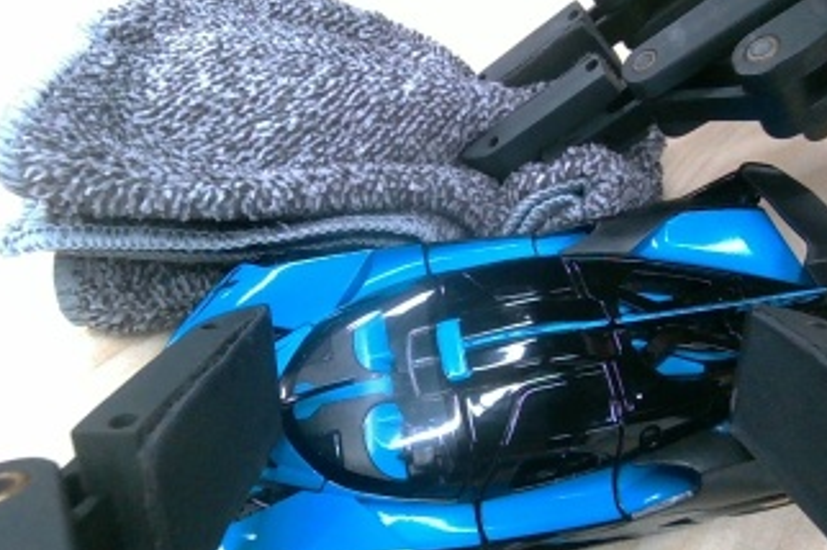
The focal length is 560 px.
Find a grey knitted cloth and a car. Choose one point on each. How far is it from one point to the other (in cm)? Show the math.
Grey knitted cloth: at (250, 129), depth ≈ 11.4 cm
Car: at (507, 368), depth ≈ 9.4 cm
Difference in the image plane ≈ 6.9 cm
Depth difference = 11.4 − 9.4 = 2.0 cm
Straight-line distance = √(difference in the image plane² + depth difference²) = √(6.9² + 2.0²) = 7.2 cm
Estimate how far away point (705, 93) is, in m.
0.107
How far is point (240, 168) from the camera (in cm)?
11.1
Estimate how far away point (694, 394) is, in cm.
10.0
